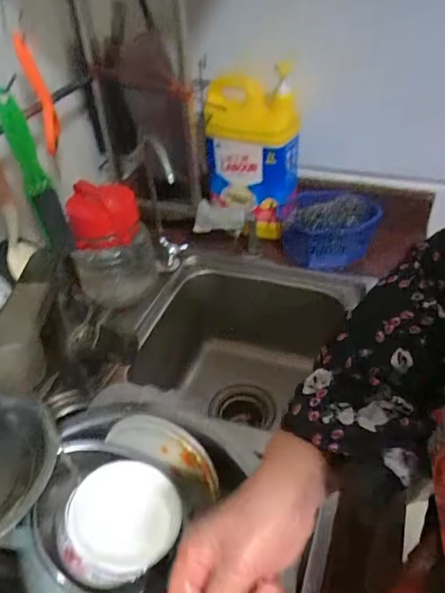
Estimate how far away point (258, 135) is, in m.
0.72
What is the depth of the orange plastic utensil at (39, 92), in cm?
58.7
